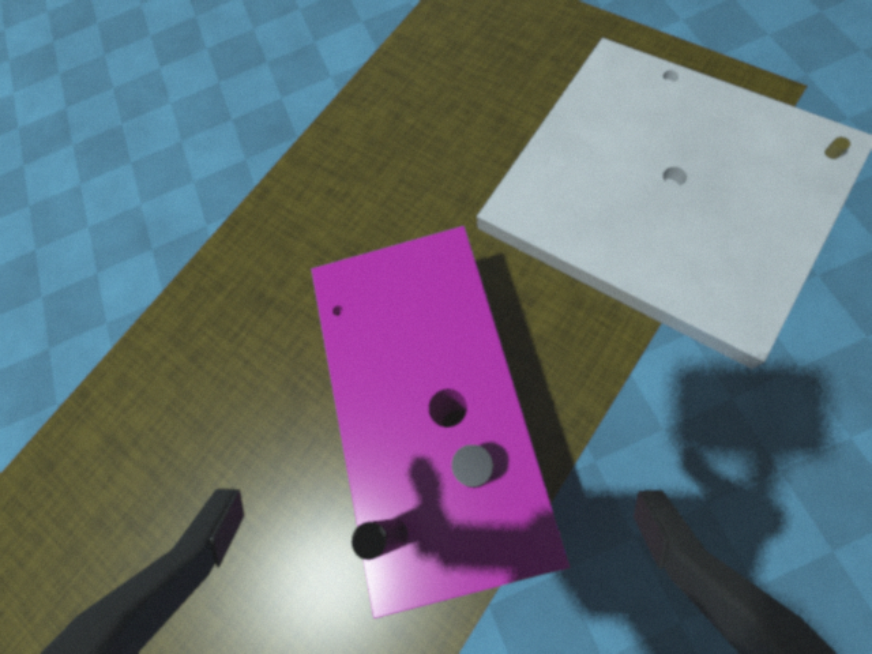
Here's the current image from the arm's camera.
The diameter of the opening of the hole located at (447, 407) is 19 millimetres.
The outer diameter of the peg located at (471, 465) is 18 millimetres.
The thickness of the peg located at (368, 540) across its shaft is 13 millimetres.
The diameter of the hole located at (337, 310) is 6 millimetres.
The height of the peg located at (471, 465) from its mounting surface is 21 millimetres.
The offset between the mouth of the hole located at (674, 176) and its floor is 13 millimetres.
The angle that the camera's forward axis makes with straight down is 21 deg.
